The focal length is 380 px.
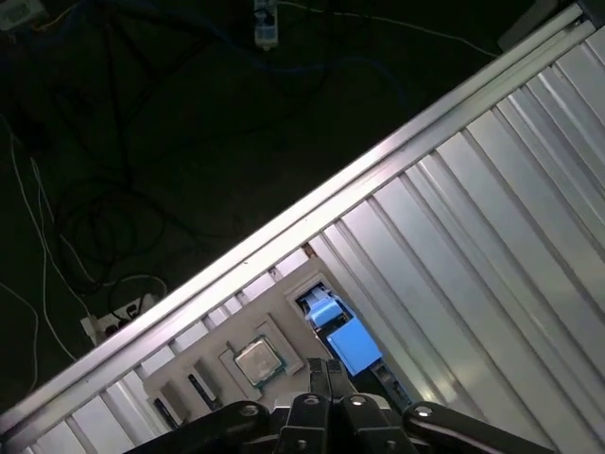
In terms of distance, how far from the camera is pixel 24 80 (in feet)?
3.89

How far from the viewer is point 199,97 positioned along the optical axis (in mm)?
1200

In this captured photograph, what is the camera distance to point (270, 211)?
1.19 metres

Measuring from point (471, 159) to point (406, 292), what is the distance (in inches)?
5.89

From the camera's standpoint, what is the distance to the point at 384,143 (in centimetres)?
37.2

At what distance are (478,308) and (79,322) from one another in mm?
1204

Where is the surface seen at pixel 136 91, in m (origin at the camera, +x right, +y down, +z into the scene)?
(-0.533, -0.452, 1.192)

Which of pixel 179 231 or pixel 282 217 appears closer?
pixel 282 217

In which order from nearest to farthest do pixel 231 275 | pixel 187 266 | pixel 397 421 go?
1. pixel 397 421
2. pixel 231 275
3. pixel 187 266

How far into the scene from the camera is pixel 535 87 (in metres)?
0.38

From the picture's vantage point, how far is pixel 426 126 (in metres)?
0.37

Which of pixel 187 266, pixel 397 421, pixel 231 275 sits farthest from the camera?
pixel 187 266

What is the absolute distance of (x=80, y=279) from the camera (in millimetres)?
1174

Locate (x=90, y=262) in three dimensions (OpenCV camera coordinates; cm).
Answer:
(-67.3, 9.6, 117.6)

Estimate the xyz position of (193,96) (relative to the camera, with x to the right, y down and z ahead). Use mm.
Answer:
(-352, -435, 1199)

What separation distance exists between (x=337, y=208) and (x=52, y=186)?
1172 mm

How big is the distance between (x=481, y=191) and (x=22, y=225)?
134.5cm

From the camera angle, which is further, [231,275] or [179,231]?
[179,231]

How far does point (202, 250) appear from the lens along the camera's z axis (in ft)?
3.88

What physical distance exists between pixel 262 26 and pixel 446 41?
618 mm

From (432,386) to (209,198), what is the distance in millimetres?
964

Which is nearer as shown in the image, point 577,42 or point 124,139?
point 577,42

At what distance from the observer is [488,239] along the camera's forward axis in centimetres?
37.2
